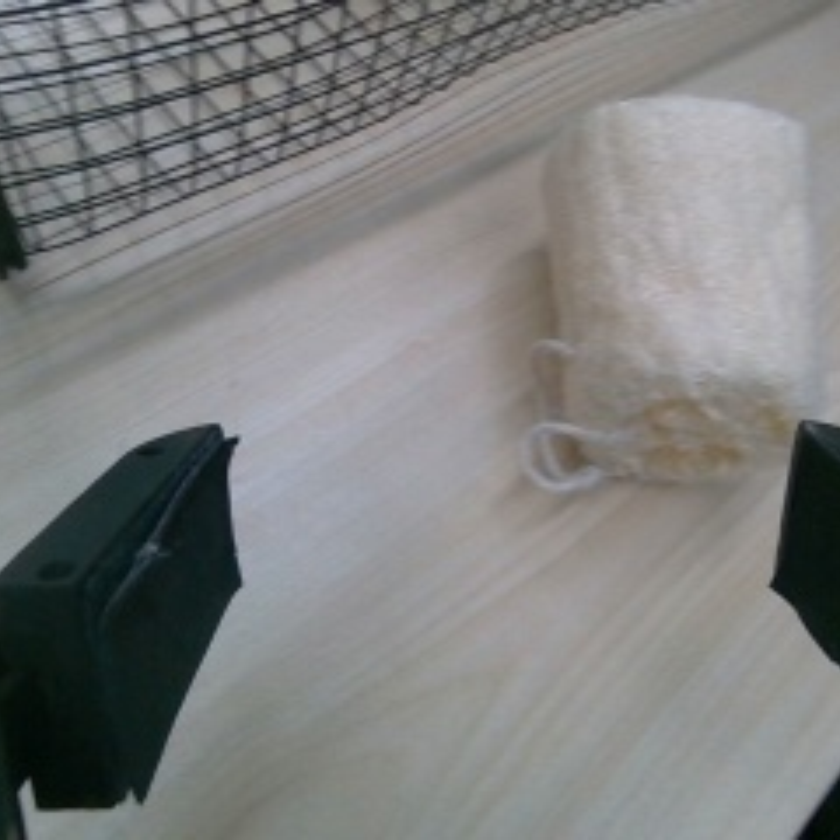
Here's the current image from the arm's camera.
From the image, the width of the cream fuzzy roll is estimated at 5.6 cm.
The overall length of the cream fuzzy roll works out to 8.8 cm.
